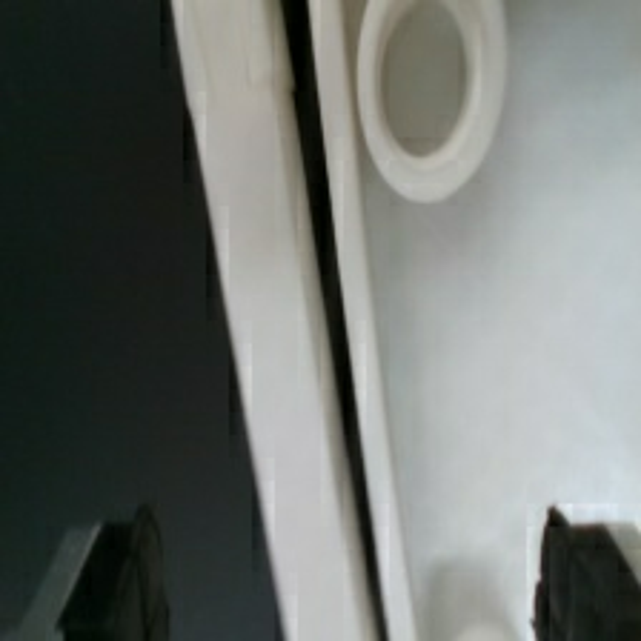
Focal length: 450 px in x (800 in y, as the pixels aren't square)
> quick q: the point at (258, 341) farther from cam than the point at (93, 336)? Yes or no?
No.
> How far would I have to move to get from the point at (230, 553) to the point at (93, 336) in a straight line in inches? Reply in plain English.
A string stretched from the point at (230, 553) to the point at (93, 336) would measure 2.4 inches.
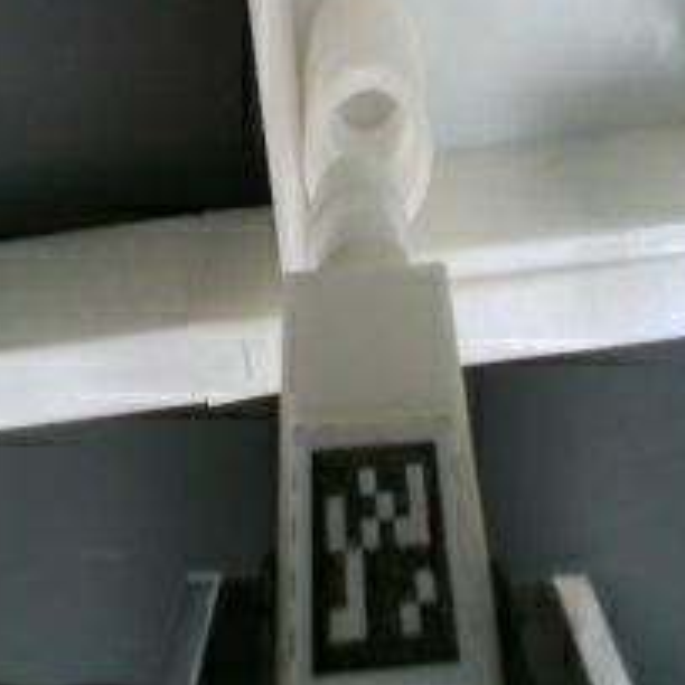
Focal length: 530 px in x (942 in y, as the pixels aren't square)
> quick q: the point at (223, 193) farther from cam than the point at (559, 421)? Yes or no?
No.
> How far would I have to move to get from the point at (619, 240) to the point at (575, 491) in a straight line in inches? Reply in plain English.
A string stretched from the point at (619, 240) to the point at (575, 491) would measure 4.9 inches.
